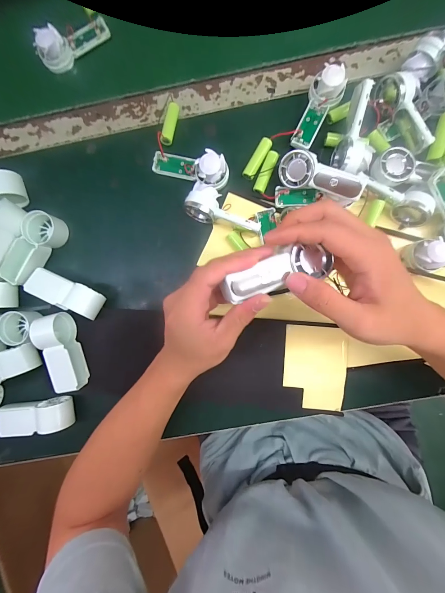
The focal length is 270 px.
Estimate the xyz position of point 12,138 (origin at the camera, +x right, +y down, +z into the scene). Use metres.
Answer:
(-0.278, -0.210, 0.356)

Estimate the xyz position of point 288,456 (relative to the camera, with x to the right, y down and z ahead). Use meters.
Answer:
(0.098, 0.237, 0.397)

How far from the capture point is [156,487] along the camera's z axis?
65.9 cm

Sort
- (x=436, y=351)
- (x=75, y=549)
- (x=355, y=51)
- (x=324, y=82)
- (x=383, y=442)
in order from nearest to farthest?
(x=436, y=351)
(x=75, y=549)
(x=324, y=82)
(x=355, y=51)
(x=383, y=442)

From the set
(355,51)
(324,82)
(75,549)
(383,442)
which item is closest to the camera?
(75,549)

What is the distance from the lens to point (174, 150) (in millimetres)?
337

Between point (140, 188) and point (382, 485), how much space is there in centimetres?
43.8

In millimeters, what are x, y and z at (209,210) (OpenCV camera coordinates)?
(-15, -100, 310)

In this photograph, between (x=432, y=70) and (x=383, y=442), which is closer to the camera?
(x=432, y=70)

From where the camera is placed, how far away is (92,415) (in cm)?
34.4

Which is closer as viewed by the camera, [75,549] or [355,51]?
[75,549]

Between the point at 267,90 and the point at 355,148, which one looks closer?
the point at 355,148

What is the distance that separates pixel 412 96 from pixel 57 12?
769 millimetres

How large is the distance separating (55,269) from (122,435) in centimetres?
22.2

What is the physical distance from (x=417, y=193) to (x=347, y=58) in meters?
0.196

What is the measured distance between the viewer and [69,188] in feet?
1.137

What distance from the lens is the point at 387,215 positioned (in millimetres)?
325

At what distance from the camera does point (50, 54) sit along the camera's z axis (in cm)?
33.8

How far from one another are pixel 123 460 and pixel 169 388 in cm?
9.5

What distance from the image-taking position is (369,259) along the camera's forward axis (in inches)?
7.50

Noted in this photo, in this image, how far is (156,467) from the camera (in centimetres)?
67.3

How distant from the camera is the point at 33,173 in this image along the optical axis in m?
0.349

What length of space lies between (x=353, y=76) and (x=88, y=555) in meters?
0.595
